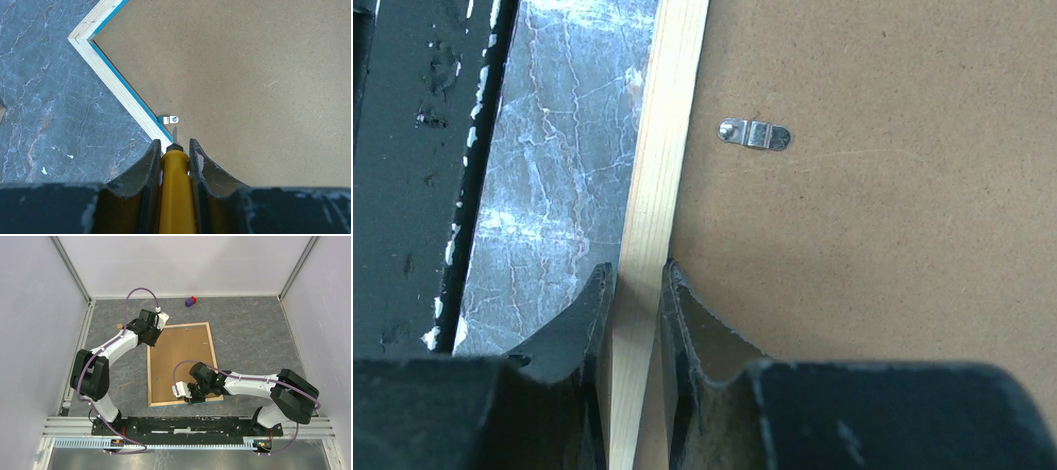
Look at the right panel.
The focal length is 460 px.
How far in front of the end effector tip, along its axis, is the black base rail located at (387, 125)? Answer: Estimated 4.2 cm.
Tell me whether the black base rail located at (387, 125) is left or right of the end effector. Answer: Hmm, left.
